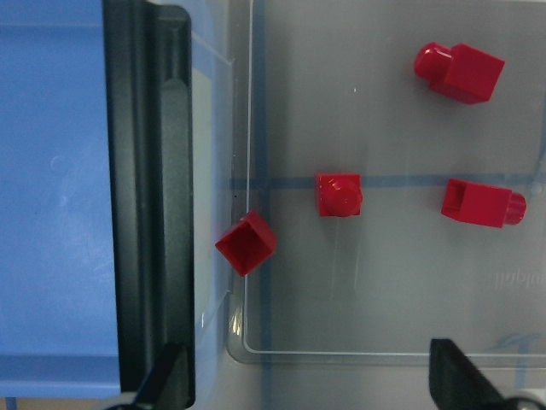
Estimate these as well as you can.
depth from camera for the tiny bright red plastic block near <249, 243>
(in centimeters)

approx. 28.9 cm

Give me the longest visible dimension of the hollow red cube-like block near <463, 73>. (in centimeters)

approx. 6.1 cm

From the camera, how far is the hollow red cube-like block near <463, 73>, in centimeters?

approx. 29.2 cm

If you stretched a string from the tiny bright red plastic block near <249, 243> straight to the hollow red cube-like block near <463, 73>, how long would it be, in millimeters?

approx. 201 mm

